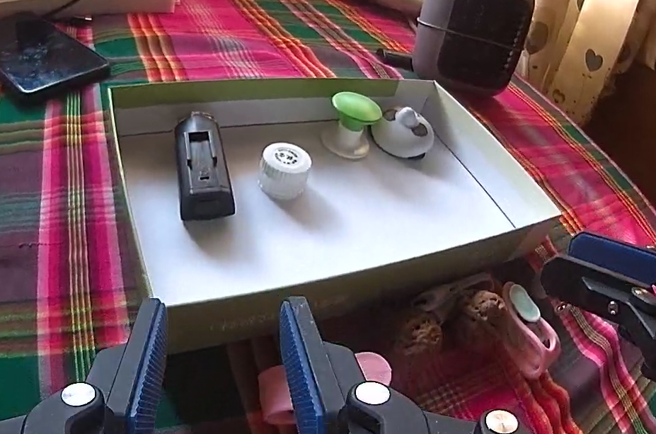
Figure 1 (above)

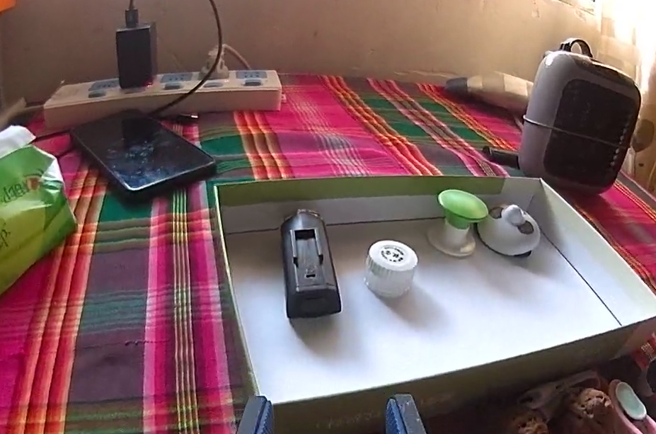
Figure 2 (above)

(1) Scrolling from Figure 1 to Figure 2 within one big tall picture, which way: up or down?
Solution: Up
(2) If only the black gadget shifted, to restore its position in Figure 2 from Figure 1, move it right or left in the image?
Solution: Right
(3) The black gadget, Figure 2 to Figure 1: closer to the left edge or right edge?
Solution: Left edge
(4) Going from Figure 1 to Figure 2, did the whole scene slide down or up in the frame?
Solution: Down
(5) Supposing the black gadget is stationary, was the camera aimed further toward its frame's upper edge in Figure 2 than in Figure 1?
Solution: Yes
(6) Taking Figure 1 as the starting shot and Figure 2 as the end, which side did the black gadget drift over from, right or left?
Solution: Left
